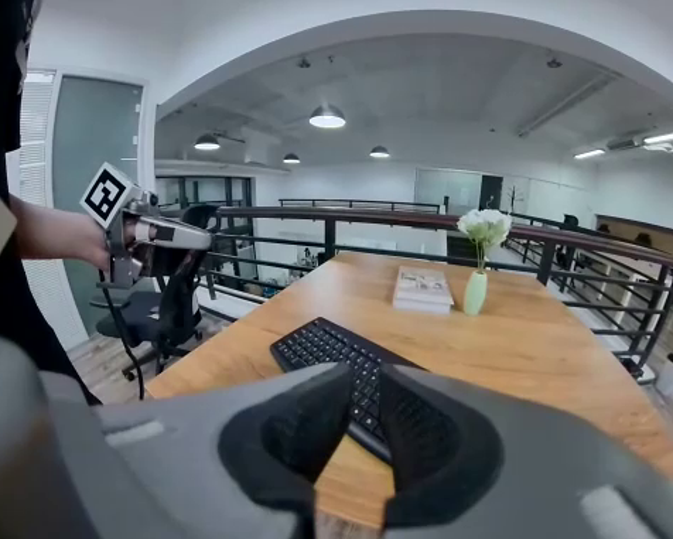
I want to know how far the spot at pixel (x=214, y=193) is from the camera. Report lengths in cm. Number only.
595.1
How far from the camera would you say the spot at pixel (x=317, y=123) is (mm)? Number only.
2736
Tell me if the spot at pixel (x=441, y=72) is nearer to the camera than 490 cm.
yep
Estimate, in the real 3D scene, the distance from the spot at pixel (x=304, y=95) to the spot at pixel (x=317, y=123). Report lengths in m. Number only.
2.144
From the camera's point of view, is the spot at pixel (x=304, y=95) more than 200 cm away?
yep
